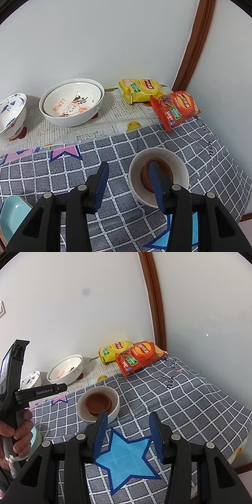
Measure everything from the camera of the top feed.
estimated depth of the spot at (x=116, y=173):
246 millimeters
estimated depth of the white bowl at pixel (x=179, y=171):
218 millimeters
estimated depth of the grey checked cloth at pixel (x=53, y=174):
217 millimeters
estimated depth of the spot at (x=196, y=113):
394 millimeters
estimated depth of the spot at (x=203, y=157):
283 millimeters
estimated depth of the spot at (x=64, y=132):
299 millimeters
